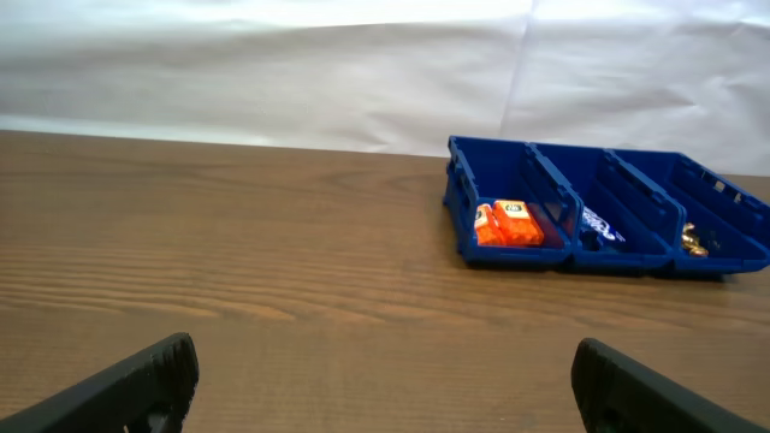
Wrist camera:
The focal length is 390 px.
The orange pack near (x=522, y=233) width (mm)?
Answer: 35
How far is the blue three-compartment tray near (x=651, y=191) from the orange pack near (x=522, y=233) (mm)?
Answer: 137
